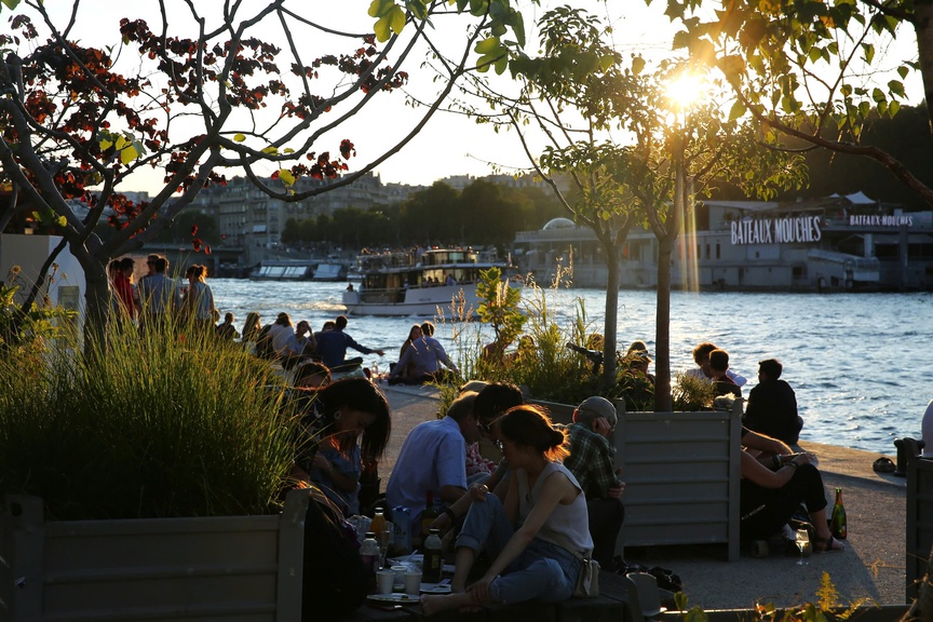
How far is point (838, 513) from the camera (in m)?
6.559
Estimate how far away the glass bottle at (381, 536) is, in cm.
441.8
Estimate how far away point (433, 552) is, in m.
4.059
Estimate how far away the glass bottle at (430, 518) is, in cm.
477.3
